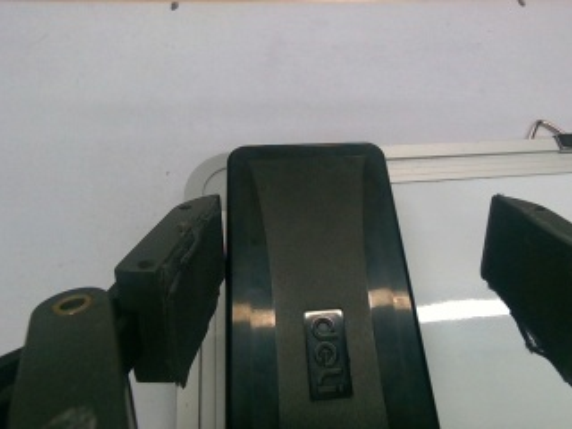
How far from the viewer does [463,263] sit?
0.14 m

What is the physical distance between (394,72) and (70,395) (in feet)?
0.62

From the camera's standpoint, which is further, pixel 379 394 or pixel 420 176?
pixel 420 176

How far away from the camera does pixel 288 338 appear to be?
3.76 inches

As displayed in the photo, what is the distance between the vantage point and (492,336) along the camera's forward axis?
0.415 ft

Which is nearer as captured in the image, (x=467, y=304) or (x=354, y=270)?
(x=354, y=270)

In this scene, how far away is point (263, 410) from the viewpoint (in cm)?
8.9

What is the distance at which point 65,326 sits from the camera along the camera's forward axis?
6.1 cm

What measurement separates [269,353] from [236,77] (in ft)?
0.46

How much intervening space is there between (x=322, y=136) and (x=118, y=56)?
110mm

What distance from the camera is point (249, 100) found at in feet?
0.60

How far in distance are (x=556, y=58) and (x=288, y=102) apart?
15.1 cm

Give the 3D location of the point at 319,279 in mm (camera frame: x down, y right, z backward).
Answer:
(17, 9, -102)

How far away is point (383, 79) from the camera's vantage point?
0.19 metres

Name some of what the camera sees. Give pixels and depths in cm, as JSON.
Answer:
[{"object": "black eraser", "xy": [315, 286], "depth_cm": 10.2}]

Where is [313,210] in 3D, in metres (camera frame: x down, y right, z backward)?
(-0.001, 0.008, -0.112)

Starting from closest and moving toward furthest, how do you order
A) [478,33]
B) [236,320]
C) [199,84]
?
[236,320]
[199,84]
[478,33]

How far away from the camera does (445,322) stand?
0.424ft
